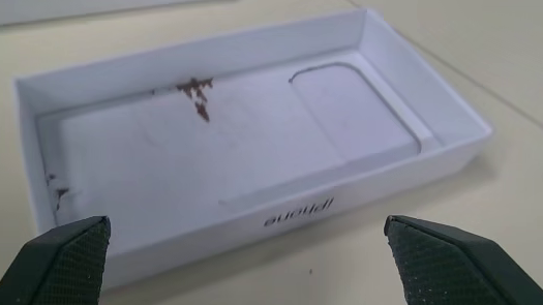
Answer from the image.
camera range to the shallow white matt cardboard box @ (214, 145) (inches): 8.5
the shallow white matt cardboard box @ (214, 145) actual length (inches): 8.5
